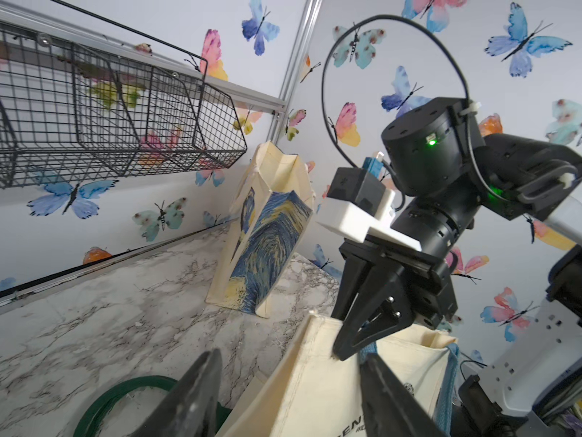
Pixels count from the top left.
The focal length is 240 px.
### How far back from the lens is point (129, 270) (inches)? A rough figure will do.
about 21 inches

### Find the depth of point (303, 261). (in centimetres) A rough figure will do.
about 84 centimetres

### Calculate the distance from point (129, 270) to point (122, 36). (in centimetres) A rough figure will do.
about 42 centimetres

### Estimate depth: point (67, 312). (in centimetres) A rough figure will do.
about 42 centimetres

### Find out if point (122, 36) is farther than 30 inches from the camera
no

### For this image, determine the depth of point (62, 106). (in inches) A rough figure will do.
about 14 inches

